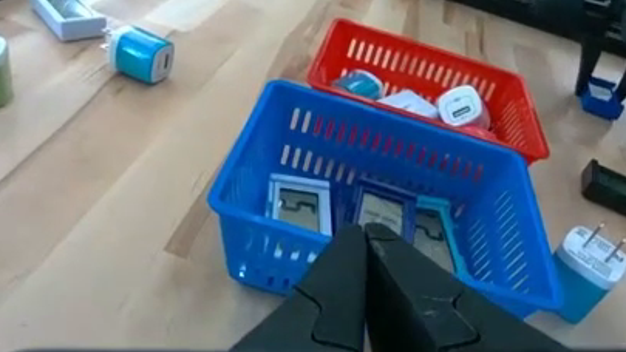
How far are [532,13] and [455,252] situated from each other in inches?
19.78

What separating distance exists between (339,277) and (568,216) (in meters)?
0.326

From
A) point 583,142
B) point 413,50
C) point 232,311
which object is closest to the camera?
point 232,311

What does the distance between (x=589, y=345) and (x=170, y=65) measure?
318 millimetres

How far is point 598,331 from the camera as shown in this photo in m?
0.277

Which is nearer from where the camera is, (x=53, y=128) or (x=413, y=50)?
(x=53, y=128)

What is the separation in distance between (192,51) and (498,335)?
381mm

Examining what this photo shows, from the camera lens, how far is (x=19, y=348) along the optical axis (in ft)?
0.654

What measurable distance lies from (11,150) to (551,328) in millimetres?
311

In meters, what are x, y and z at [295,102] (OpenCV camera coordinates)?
(-0.010, -0.042, 0.284)

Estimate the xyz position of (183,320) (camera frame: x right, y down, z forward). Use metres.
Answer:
(-0.058, 0.064, 0.225)

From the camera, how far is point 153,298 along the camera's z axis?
0.230 m

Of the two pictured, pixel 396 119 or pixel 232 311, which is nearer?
pixel 232 311

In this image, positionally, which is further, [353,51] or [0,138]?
[353,51]

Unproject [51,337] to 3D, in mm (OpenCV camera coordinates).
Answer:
(-106, 66, 206)

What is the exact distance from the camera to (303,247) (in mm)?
210

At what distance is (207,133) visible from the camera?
32.7cm

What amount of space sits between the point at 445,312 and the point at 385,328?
1.9 centimetres

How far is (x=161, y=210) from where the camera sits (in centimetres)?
26.9

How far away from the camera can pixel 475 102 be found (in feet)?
1.152

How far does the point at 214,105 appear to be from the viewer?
1.154 feet

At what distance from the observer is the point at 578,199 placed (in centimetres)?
37.2

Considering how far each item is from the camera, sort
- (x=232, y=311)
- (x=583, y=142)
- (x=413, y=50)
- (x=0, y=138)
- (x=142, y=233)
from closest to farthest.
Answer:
(x=232, y=311) → (x=142, y=233) → (x=0, y=138) → (x=413, y=50) → (x=583, y=142)
